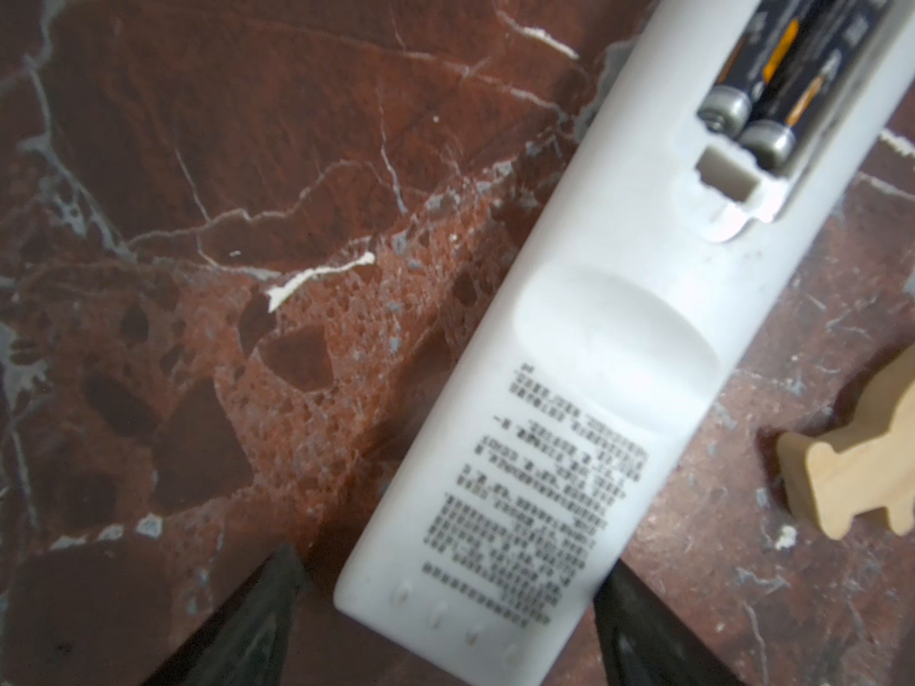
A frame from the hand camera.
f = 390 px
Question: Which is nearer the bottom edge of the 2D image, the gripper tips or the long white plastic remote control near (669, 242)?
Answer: The gripper tips.

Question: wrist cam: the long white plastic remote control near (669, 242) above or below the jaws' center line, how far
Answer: 71 millimetres up.

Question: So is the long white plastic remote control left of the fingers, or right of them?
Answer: Right.

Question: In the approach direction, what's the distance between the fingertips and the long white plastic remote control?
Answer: 13 millimetres.

